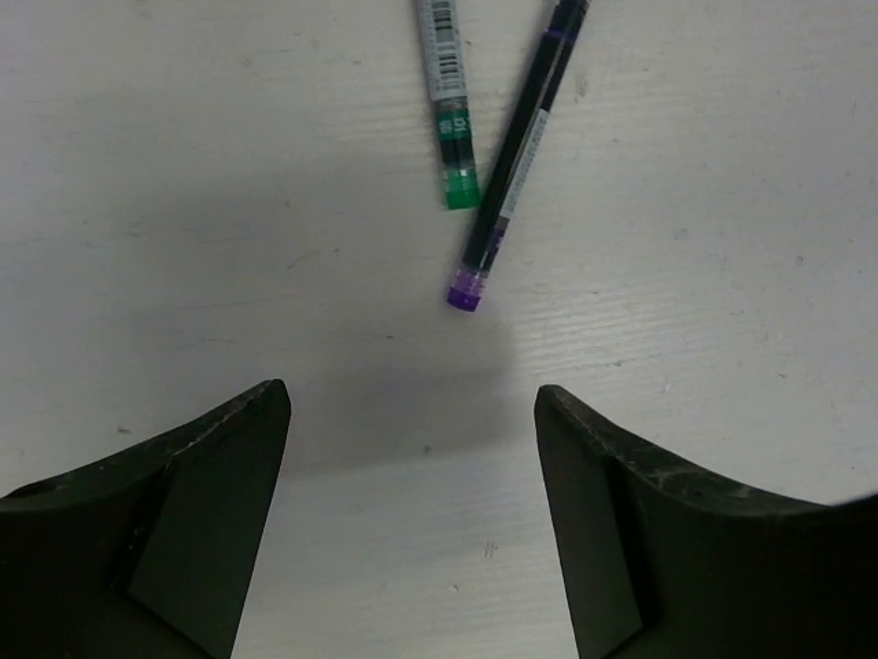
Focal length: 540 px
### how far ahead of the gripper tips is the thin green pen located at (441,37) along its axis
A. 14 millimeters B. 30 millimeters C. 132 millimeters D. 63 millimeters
D. 63 millimeters

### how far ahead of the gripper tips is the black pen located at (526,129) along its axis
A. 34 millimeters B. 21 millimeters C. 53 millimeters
C. 53 millimeters

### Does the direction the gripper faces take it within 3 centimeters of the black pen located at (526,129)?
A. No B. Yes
A. No

